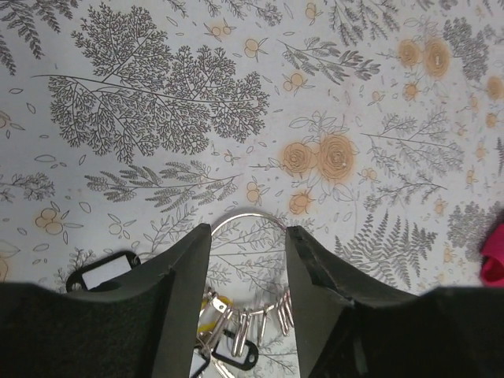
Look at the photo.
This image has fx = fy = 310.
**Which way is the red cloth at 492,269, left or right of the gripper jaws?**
Right

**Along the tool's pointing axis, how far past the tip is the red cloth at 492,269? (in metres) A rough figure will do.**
About 0.08 m

